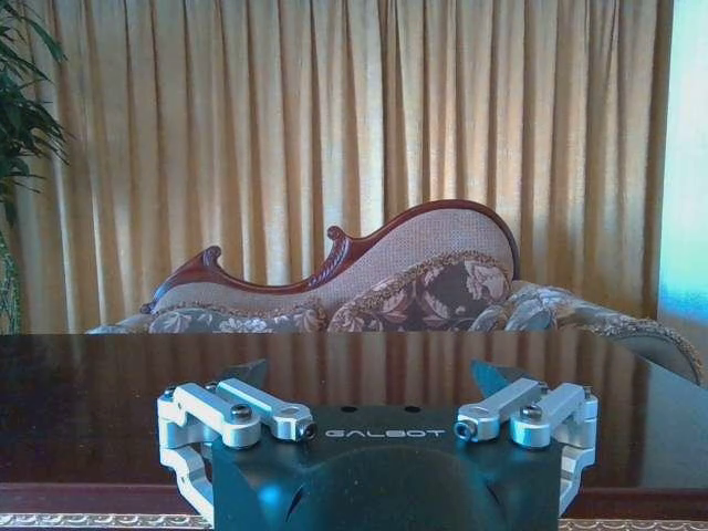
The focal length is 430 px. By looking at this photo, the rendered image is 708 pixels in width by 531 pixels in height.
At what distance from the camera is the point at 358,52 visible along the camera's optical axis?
92.61 inches

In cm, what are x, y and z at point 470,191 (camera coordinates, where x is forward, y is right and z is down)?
(245.3, 68.7, -43.2)

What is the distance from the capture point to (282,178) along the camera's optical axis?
243.2 cm

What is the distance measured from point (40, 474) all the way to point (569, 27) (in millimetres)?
2878

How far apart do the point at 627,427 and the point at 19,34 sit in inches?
124.89

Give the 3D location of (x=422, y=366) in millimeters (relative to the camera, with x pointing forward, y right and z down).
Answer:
(599, 100, 136)

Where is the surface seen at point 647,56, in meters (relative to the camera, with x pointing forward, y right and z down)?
(2.323, 1.612, -1.142)

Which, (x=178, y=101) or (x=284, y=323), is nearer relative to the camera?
(x=284, y=323)

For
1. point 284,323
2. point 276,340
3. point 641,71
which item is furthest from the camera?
point 641,71

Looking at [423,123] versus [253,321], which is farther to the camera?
[423,123]

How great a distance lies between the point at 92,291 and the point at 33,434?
2.427 m

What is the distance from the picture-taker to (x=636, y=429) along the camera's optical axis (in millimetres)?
415

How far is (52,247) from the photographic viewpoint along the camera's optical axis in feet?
8.252

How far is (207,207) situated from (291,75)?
34.35 inches

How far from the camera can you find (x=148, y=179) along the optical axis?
2.466m

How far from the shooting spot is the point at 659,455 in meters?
0.373

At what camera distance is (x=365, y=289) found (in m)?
1.859

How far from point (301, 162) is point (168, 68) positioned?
906mm

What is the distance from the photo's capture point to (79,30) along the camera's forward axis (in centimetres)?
238.1

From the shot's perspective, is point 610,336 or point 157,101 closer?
point 610,336

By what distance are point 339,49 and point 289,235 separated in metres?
1.055

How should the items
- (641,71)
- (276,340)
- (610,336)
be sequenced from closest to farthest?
(276,340) < (610,336) < (641,71)

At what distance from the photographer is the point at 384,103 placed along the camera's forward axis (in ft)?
7.766
